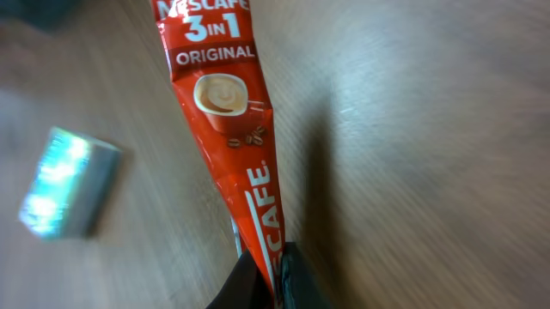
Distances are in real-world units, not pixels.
Measure the spot at pixel <488, 221> to the spot at pixel <44, 280>, straight line. Approximately 28.7 cm.
How far is the spot at pixel <283, 28> from the spot at pixel <425, 115>? Best guess: 8.9 cm.
Is the spot at pixel <533, 152> more remote from the camera than the spot at pixel <326, 140>? Answer yes or no. No.
